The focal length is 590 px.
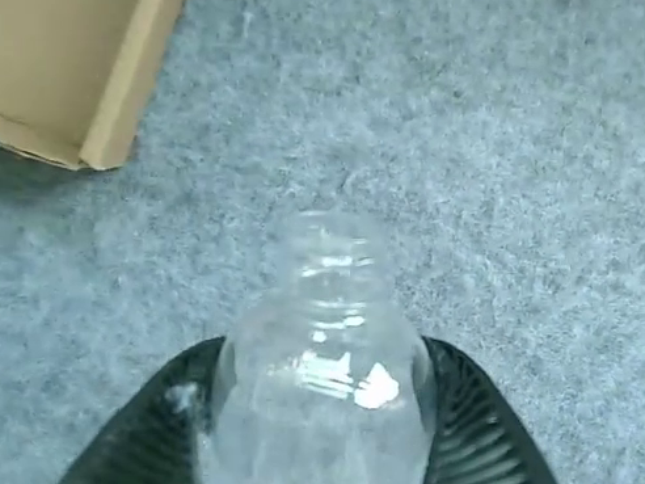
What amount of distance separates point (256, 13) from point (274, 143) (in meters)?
0.045

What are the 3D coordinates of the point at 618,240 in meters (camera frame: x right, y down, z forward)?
(0.118, -0.001, 0.233)

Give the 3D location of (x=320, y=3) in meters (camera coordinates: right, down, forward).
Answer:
(-0.001, -0.084, 0.209)

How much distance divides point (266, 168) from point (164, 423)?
5.11 inches

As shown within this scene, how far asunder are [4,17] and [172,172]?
2.82 inches

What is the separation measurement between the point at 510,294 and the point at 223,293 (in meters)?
0.112

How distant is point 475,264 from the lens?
0.228m

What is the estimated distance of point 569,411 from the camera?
9.46 inches

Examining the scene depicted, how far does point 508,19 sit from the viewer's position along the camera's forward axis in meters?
0.217

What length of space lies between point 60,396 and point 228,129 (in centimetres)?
11.4

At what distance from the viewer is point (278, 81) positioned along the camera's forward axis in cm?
21.1

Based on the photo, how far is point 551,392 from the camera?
23.8 cm

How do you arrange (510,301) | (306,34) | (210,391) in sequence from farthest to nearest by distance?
(510,301) > (306,34) > (210,391)

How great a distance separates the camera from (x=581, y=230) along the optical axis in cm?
23.1

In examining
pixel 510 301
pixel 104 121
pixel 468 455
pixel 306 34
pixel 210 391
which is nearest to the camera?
pixel 468 455

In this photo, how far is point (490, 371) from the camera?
0.770 feet

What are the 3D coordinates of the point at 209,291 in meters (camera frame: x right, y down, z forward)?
(-0.042, 0.018, 0.219)

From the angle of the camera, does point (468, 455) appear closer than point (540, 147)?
Yes

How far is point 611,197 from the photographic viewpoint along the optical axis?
23.1 centimetres

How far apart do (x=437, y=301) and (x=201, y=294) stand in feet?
0.294

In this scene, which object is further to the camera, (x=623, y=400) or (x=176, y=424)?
(x=623, y=400)

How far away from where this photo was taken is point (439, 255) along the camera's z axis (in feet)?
0.742

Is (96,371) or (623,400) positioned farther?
(623,400)
